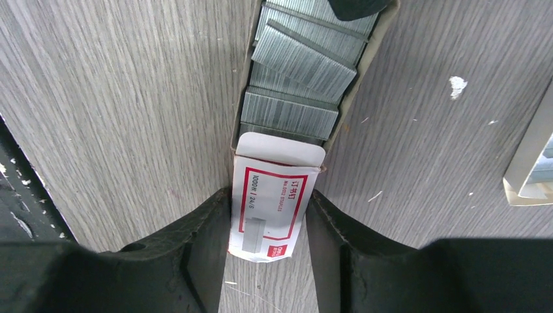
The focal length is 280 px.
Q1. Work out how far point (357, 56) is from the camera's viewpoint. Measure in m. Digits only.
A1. 0.093

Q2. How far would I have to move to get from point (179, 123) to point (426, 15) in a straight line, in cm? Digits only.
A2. 10.3

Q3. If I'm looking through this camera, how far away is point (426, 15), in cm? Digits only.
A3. 9.6

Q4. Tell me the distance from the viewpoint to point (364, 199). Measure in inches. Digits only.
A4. 6.0

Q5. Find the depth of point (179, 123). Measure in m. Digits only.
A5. 0.123

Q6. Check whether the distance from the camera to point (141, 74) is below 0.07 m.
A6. No

